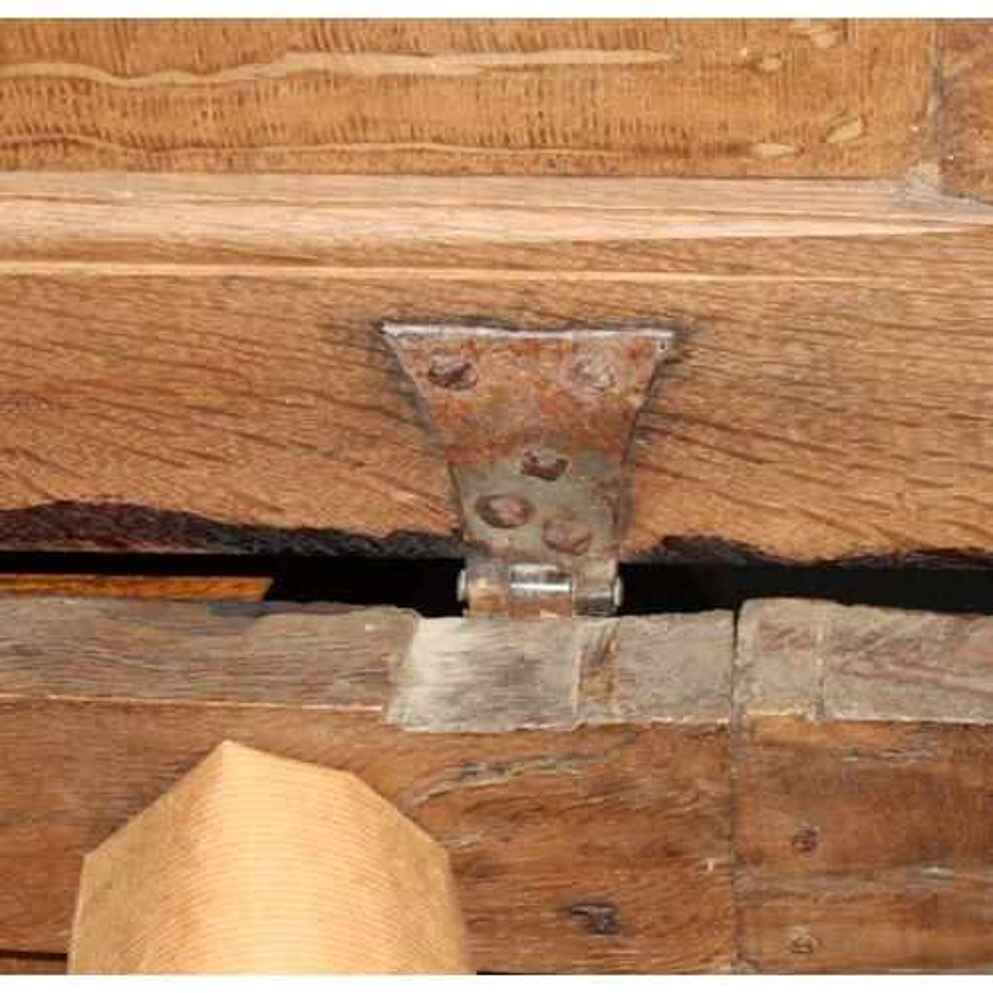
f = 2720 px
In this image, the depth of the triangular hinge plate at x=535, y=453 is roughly 54 cm.
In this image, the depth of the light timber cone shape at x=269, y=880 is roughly 50 cm.
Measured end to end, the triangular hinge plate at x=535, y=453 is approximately 6 cm.
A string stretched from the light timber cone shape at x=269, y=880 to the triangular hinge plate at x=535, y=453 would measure 10 cm.
